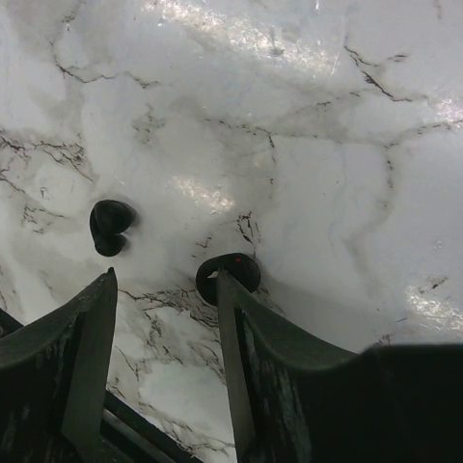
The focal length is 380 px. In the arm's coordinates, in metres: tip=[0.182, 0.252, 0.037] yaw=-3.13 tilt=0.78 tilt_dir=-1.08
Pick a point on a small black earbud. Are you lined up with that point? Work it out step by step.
Small black earbud: pixel (112, 216)
Spot straight below the gripper: (191, 266)
Error right in the picture ≈ -0.034 m
Error up in the picture ≈ 0.022 m
Picture right, in the arm's axes = (cos(yaw), sin(yaw)) = (cos(-3.13), sin(-3.13)) = (-1.000, -0.012)
Picture up, in the arm's axes = (-sin(yaw), cos(yaw)) = (0.012, -1.000)
Move = error right × picture right + error up × picture up = -0.034 × (-1.000, -0.012) + 0.022 × (0.012, -1.000) = (0.034, -0.022) m
New position = tip + move = (0.182, 0.252) + (0.034, -0.022) = (0.216, 0.230) m
Distance to move = √(0.034² + (-0.022)²) = 0.040 m
Lined up (within 0.02 m)? 0.040 ≥ 0.02, so no
